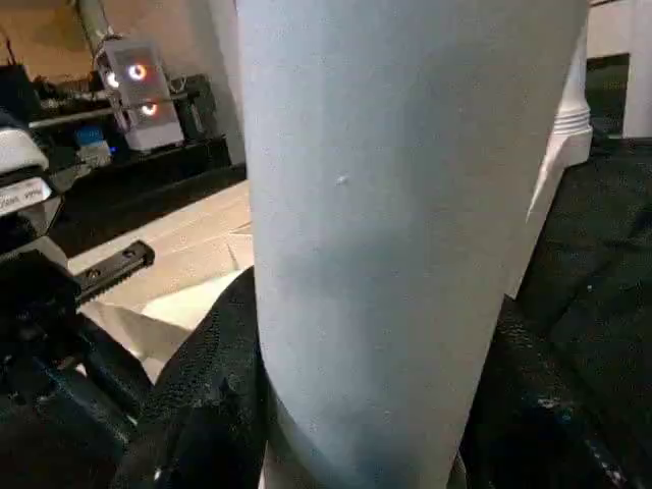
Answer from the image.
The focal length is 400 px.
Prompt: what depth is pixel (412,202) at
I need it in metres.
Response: 0.049 m from the camera.

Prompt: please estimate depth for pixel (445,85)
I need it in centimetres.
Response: Pixel (445,85) sits about 4.4 cm away.

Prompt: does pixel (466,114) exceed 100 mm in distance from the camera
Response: nope

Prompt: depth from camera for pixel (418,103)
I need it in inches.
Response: Its depth is about 1.7 in.

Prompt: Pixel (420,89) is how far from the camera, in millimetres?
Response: The camera is 44 mm from pixel (420,89).

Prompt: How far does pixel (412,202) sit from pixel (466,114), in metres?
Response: Somewhere around 0.012 m.

